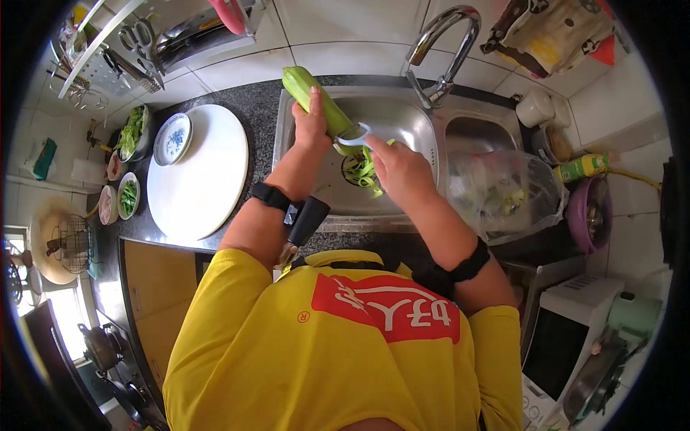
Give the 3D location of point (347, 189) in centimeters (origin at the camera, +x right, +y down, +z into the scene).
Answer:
(1.8, -7.5, 67.4)

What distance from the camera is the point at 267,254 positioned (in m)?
0.28

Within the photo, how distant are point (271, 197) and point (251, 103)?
423 millimetres

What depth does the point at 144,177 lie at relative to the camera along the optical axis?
1.780 ft

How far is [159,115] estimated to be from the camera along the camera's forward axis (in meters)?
0.56

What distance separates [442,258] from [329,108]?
30.2 centimetres

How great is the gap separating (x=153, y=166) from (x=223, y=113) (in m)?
0.32

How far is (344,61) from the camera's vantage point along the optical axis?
564 mm

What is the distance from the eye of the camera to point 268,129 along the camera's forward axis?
21.26 inches

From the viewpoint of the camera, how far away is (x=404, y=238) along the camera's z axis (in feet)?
1.66

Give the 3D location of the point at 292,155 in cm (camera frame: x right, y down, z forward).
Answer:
(-7.2, -8.6, 31.4)

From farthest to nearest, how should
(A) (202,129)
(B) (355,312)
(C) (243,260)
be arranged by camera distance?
1. (A) (202,129)
2. (C) (243,260)
3. (B) (355,312)

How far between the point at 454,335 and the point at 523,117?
0.72m

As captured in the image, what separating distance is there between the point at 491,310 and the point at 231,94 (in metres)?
0.81

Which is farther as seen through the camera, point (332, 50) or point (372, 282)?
point (332, 50)

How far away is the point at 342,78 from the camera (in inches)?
21.20

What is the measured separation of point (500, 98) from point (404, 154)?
2.034 ft

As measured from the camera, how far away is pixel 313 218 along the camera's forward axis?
0.995 ft

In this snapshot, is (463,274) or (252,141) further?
(252,141)

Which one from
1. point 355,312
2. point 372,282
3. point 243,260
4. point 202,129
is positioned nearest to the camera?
point 355,312

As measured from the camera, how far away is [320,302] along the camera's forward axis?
0.679ft

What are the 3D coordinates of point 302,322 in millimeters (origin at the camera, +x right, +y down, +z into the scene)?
(-36, 100, 186)
